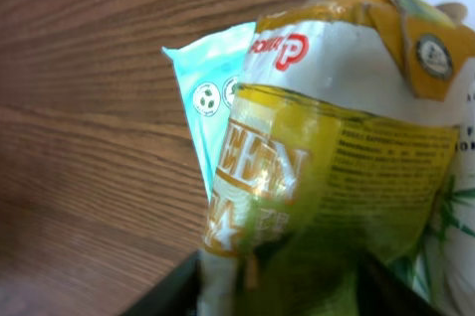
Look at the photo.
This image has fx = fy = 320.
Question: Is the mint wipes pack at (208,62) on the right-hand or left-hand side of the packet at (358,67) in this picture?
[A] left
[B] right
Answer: A

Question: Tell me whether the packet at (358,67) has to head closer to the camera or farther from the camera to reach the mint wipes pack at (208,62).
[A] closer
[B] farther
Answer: B

